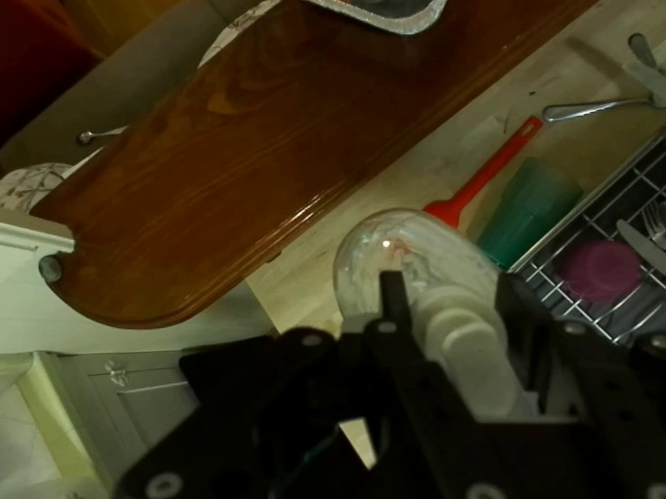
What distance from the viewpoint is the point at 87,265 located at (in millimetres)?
684

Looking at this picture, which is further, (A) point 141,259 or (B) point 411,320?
(A) point 141,259

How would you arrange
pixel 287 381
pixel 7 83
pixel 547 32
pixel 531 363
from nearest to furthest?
pixel 287 381, pixel 531 363, pixel 547 32, pixel 7 83

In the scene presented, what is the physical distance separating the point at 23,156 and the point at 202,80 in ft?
3.17

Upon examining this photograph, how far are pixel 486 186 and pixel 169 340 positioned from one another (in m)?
0.85

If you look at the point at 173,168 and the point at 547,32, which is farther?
the point at 173,168

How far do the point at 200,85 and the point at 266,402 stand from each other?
65.3cm

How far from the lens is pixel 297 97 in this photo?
64.6cm

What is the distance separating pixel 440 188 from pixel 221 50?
355 mm

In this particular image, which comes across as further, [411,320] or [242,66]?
[242,66]

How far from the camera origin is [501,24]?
59.6 cm

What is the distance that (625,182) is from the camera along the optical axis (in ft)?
2.06

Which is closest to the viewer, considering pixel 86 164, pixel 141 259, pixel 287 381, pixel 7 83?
pixel 287 381

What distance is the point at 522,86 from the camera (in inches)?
28.81

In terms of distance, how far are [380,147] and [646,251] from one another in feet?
1.14

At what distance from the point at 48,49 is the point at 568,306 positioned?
1500mm

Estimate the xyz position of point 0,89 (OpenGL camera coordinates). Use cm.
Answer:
(-90.4, 43.8, -143.0)

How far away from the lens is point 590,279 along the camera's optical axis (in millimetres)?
536

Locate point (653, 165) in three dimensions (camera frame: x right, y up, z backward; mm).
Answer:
(402, 106, -623)

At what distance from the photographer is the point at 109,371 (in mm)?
1040

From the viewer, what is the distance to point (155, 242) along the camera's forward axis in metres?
0.66

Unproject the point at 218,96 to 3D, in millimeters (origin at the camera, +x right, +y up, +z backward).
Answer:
(-149, 200, -673)

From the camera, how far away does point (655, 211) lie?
0.60m
